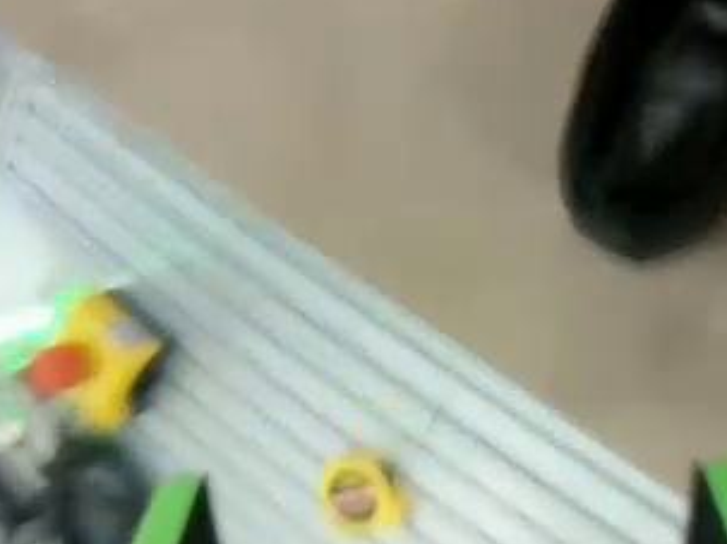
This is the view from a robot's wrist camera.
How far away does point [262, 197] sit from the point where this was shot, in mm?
around 469 millimetres
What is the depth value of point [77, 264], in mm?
around 741 millimetres
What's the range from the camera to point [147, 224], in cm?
around 70 centimetres
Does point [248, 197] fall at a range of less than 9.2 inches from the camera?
no
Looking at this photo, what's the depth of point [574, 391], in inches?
around 16 inches
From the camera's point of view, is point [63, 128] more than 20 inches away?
yes
